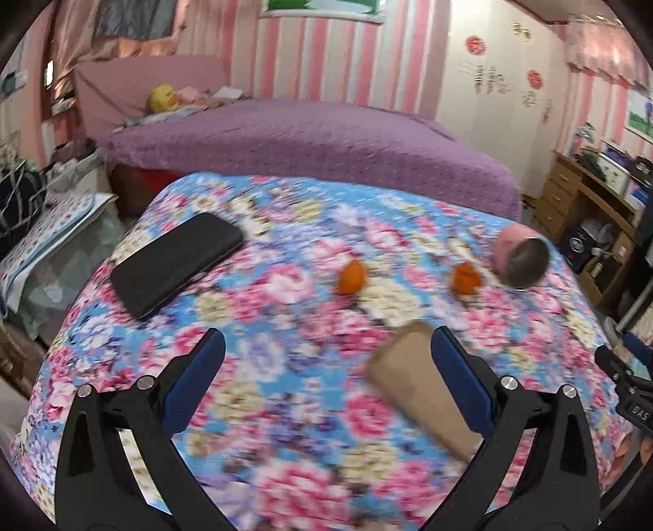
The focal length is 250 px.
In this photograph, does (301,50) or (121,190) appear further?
(301,50)

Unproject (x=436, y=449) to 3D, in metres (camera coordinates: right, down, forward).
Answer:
(0.076, 0.131, 0.125)

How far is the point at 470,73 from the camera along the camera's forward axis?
1500mm

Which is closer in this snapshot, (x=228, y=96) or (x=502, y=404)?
(x=502, y=404)

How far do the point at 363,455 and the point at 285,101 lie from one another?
89.66 inches

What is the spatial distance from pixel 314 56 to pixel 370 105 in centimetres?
83.0

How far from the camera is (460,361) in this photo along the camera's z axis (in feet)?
0.27

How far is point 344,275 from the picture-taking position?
0.741ft

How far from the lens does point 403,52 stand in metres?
1.91

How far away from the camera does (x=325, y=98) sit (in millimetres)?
2343

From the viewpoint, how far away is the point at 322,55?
2022 millimetres

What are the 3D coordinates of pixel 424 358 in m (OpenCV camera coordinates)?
(0.080, 0.080, 0.185)

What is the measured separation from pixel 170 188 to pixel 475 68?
251.1 centimetres

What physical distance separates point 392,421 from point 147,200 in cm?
131.6

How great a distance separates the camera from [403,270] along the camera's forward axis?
0.877 feet

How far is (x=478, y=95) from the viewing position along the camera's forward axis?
1624 mm

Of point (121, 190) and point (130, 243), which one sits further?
point (121, 190)
